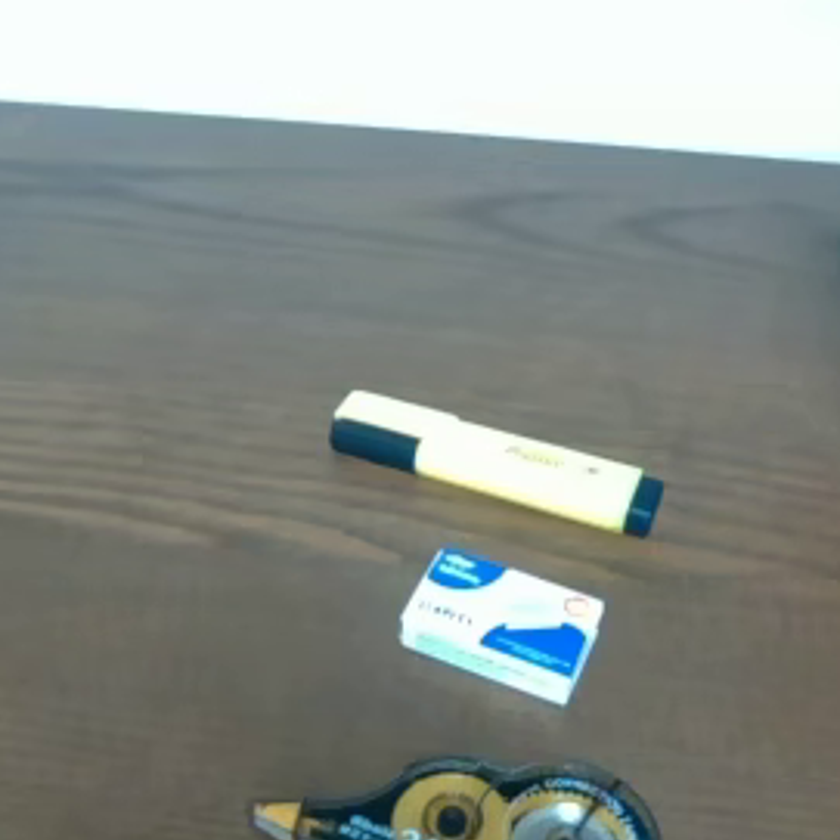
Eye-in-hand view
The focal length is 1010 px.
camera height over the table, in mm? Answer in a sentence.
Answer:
It's 229 mm up.
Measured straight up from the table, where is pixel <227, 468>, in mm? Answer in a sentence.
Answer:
Its height is 0 mm.
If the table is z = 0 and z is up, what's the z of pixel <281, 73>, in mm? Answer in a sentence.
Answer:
Its height is 25 mm.
